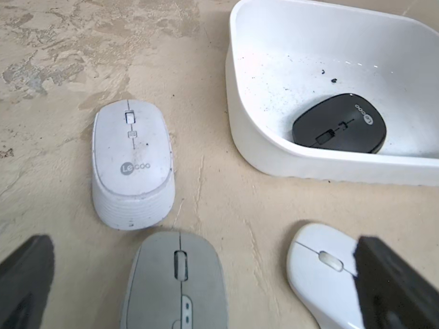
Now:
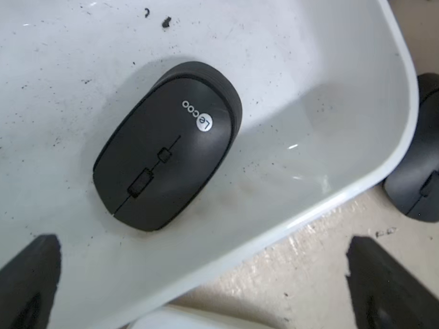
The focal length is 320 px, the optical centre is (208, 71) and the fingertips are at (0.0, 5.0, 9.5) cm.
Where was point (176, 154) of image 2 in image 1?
[350, 128]
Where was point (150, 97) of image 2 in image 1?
[333, 98]
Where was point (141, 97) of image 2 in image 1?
[326, 98]
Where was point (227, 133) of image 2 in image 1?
[381, 133]
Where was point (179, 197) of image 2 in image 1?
[354, 150]
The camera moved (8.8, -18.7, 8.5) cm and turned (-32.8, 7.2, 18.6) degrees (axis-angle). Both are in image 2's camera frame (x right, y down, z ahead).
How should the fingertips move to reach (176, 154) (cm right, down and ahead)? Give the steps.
Match in image 1: (350, 128)
Lens distortion: small
With the camera's turn undone = (350, 128) rotated by (32.8, -7.2, -18.6) degrees = (296, -105)
Disparity in y = -105 - 154 = -259 px
Pixels from centre = -105 - 71 = -176 px
Depth = (focal length · move down - pixels from centre · move ahead) / disparity = (320 · (-18.7) - (-176) · 8.5) / (-259) = (-5984 - (-1496)) / (-259) = -4488 / (-259) = 17.3 cm
Right of the camera ≈ -1.7 cm
Down from the camera ≈ 4.2 cm
From the fingertips = (right, down, depth) - fingertips = (-1.7, 4.2, 17.3) - (0.0, 5.0, 9.5) = (-1.7, -0.8, 7.8) cm
Would closing now pinch that exact spot? no
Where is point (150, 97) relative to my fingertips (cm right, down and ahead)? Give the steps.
Match in image 1: (333, 98)
Lens distortion: small
With the camera's turn undone = (333, 98) rotated by (32.8, -7.2, -18.6) degrees = (274, -135)
Disparity in y = -135 - 97 = -232 px
Pixels from centre = -135 - 71 = -206 px
Depth = (focal length · move down - pixels from centre · move ahead) / disparity = (320 · (-18.7) - (-206) · 8.5) / (-232) = (-5984 - (-1751)) / (-232) = -4233 / (-232) = 18.2 cm
Right of the camera = (x - centre x) · depth / focal length = (150 - 208) · 18.2 / 320 = -3.3 cm
Down from the camera = (y - centre y) · depth / focal length = (97 - 71) · 18.2 / 320 = 1.5 cm
From the fingertips = (right, down, depth) - fingertips = (-3.3, 1.5, 18.2) - (0.0, 5.0, 9.5) = (-3.3, -3.5, 8.7) cm
Would closing now pinch that exact spot? no
